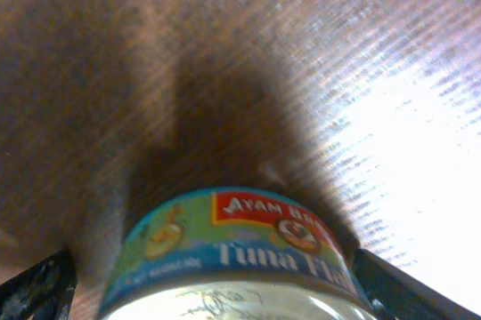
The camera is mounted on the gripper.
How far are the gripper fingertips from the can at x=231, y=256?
1.4 inches
